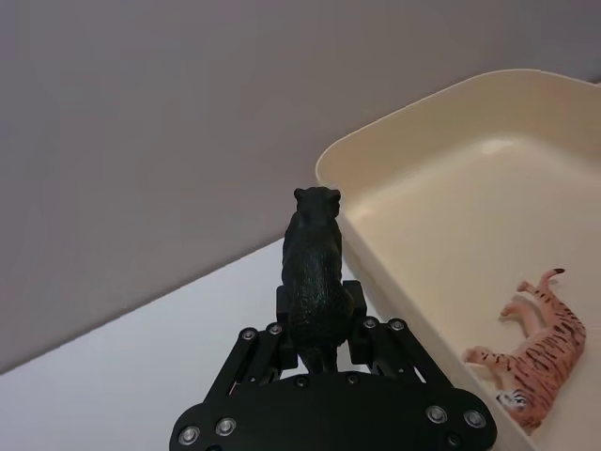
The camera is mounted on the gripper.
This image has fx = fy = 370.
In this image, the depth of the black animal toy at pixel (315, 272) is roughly 0.151 meters.
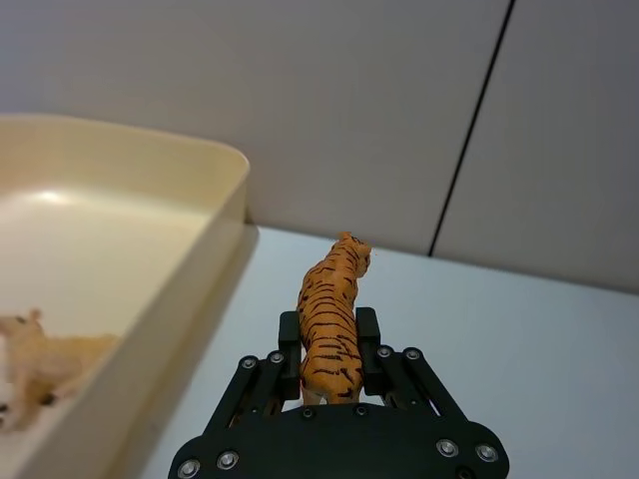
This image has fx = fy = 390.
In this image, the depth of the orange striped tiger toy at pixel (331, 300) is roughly 0.163 meters.
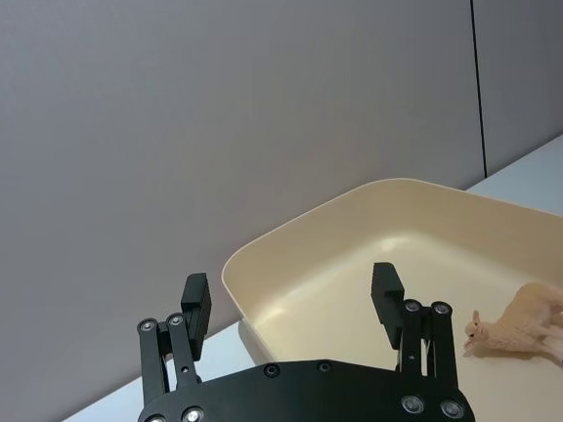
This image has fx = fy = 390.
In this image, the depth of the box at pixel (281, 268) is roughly 0.422 meters.
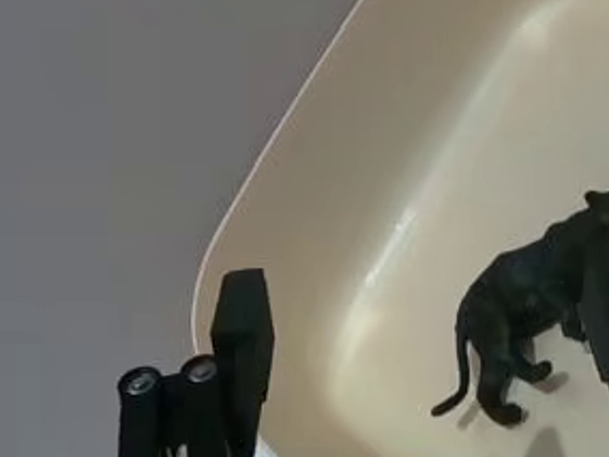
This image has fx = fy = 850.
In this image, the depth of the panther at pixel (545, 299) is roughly 0.308 meters.
